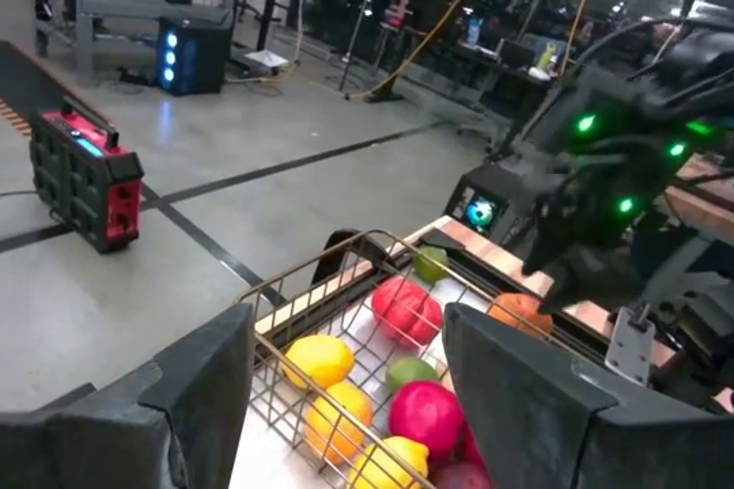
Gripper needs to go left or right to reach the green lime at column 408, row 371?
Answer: right
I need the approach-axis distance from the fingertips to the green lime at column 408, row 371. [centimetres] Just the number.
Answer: 26.9
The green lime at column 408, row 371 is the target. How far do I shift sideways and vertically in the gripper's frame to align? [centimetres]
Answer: 8.7 to the right and 20.5 down
